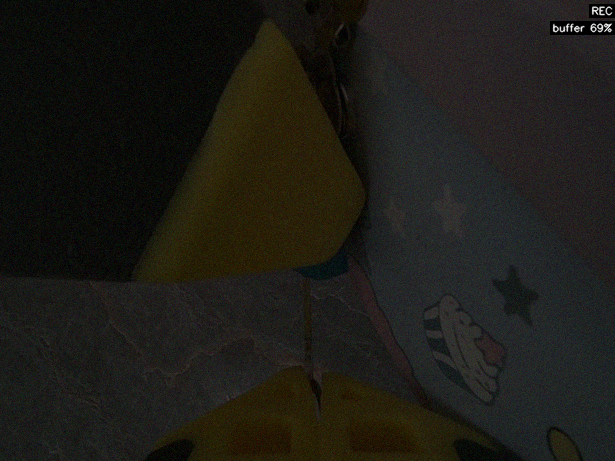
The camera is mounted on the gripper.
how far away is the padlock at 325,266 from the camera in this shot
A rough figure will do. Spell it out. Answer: three inches
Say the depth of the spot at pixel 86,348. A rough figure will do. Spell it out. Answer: nine inches
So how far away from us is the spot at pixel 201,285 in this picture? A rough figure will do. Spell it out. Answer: eight inches
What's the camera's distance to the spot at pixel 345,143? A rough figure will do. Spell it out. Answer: three inches
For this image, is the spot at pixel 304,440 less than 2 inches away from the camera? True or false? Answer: false
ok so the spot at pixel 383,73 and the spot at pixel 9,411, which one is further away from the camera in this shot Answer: the spot at pixel 9,411
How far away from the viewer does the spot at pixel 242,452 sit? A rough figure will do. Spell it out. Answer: three inches
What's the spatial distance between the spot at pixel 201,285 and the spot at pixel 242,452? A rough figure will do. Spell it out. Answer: six inches
